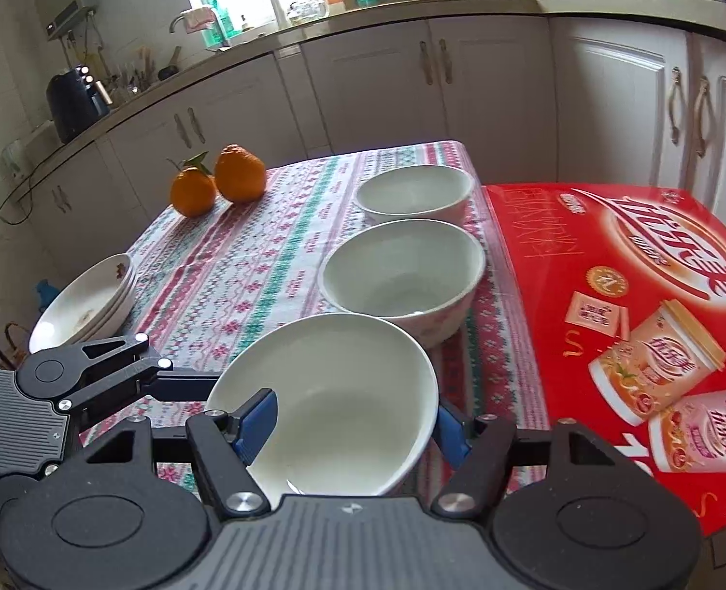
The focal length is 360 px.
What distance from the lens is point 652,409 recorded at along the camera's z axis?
17.5 cm

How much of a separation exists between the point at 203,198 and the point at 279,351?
0.46 metres

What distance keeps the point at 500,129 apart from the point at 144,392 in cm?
117.5

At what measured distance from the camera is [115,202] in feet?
4.09

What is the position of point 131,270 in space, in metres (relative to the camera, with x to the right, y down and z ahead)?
(-0.266, -0.032, 0.354)

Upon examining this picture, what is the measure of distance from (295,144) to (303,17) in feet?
1.55

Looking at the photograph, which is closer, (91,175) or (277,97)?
(277,97)

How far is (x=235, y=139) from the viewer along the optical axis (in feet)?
3.59

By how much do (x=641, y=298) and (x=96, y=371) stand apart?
0.40m

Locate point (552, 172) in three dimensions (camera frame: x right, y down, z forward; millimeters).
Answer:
(660, -433, 1081)

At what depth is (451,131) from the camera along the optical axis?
3.416 feet

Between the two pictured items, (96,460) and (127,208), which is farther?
(127,208)

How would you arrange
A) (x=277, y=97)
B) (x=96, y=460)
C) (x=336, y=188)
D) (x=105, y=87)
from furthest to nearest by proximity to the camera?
1. (x=105, y=87)
2. (x=277, y=97)
3. (x=336, y=188)
4. (x=96, y=460)

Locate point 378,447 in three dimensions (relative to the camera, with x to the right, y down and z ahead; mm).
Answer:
(7, 66, 147)

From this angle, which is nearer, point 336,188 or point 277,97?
point 336,188

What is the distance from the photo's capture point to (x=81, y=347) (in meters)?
0.16

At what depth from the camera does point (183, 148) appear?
110.9 centimetres

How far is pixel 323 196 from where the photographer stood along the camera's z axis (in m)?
0.48

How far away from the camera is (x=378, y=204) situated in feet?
1.16

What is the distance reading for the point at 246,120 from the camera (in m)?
1.05

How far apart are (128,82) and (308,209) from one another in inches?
64.68

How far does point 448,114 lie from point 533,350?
992 mm

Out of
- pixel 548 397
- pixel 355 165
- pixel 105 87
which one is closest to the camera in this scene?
pixel 548 397
